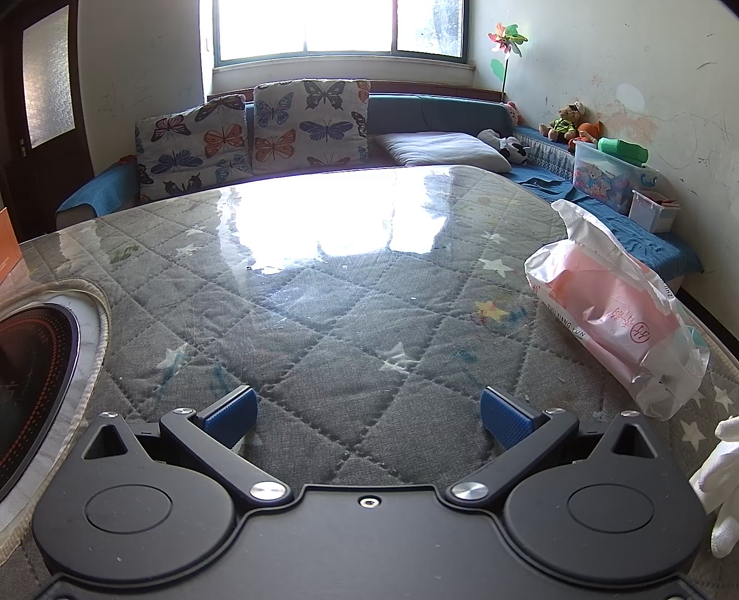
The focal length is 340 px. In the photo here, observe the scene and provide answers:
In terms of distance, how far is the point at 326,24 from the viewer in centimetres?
200.8

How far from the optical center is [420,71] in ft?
7.58

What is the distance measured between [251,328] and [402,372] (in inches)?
3.60

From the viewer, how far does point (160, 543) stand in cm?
3.4

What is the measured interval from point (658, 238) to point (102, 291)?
5.532 feet

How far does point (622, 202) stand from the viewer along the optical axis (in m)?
1.23

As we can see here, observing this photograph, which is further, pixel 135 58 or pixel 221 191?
pixel 135 58

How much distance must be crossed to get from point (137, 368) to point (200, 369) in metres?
0.04

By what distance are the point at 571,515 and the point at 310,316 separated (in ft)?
0.59

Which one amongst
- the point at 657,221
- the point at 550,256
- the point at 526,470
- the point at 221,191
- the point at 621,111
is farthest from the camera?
the point at 621,111

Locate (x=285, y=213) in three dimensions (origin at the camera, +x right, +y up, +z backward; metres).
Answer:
(-0.085, 0.095, -0.336)

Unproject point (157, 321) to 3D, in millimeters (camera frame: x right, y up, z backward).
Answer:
(-140, -10, -198)

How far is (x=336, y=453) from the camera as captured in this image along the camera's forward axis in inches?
5.23

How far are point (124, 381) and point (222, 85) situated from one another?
2.57 m

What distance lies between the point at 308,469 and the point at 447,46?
10.782ft

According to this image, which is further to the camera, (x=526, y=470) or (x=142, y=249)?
(x=142, y=249)

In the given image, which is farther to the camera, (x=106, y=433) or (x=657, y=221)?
(x=657, y=221)

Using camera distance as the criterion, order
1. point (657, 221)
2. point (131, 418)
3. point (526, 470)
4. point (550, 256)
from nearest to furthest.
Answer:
point (526, 470), point (131, 418), point (550, 256), point (657, 221)

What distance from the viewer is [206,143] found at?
140.3 centimetres

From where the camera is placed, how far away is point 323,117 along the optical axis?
1.52 meters

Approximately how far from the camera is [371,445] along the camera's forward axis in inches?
5.37

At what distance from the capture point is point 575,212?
0.20 meters

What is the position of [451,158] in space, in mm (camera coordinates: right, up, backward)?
(377, 687, -1471)
